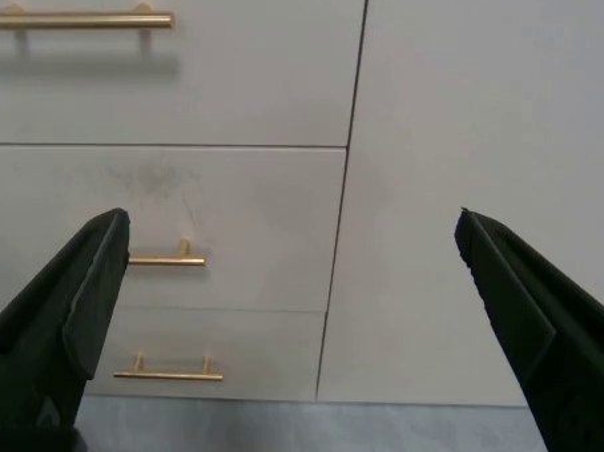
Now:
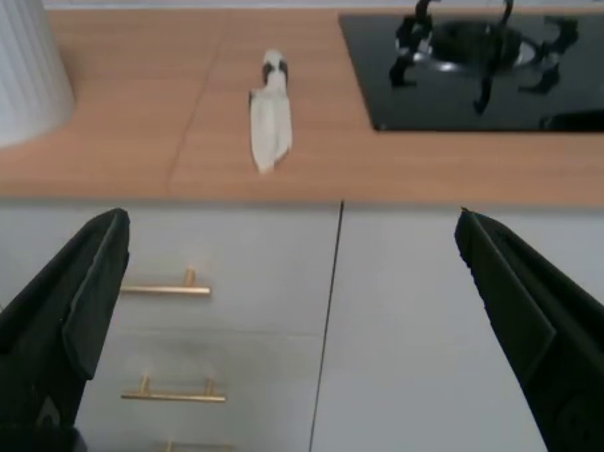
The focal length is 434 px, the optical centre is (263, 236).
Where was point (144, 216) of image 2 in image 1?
out of view
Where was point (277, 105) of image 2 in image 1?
out of view
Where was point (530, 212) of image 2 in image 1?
out of view
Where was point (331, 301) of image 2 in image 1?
[351, 71]
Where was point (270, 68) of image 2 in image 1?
out of view
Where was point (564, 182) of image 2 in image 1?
out of view
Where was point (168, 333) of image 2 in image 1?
[106, 154]
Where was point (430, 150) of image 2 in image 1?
out of view
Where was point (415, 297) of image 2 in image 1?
[485, 57]
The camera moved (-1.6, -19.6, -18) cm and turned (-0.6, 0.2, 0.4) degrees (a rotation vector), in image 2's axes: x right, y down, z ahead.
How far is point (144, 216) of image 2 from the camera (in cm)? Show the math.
Same point in image 1: out of view, so can't triangulate
Estimated depth ≈ 40.6 cm
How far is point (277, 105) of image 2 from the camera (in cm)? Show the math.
Same point in image 1: out of view, so can't triangulate
Estimated depth ≈ 44.1 cm
